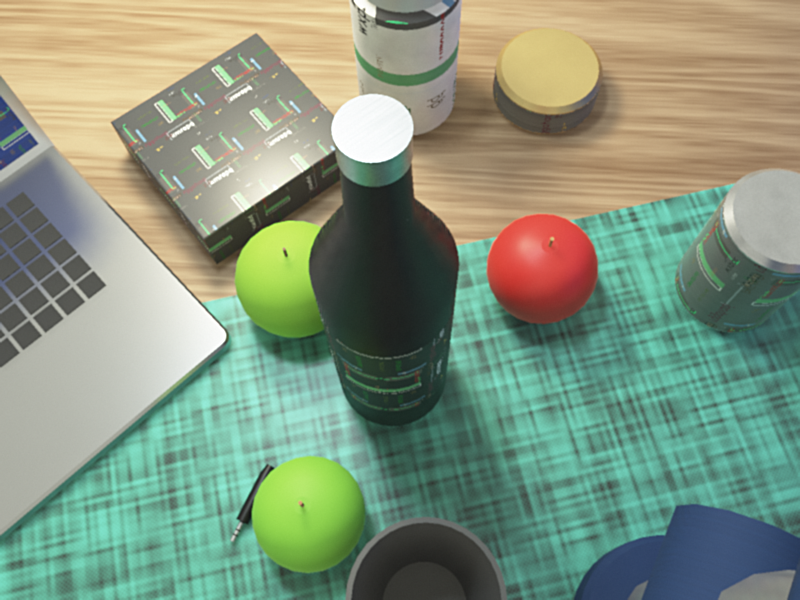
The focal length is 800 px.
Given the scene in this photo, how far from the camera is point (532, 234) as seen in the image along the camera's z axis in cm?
53.6

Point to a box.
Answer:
(234, 145)

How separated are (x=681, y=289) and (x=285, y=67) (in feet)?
1.137

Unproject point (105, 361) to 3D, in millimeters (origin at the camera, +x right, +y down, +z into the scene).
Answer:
(-210, 44, 567)

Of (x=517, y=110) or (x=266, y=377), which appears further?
(x=517, y=110)

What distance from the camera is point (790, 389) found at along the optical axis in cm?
56.3

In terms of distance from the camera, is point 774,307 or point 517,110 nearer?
point 774,307

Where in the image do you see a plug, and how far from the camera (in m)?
(248, 502), 0.530 m

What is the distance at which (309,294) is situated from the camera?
525 millimetres

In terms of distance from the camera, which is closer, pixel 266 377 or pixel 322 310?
pixel 322 310

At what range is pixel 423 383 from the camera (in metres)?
0.484

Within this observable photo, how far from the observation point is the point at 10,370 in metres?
0.566

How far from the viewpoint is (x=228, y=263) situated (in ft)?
1.998

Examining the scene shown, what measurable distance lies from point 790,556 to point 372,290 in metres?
0.227

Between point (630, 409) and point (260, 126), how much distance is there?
1.125 ft

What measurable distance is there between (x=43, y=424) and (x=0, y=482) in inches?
1.78

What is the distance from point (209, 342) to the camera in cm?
57.1

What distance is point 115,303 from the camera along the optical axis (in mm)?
584

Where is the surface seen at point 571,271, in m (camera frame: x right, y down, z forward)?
(0.114, -0.019, 0.528)
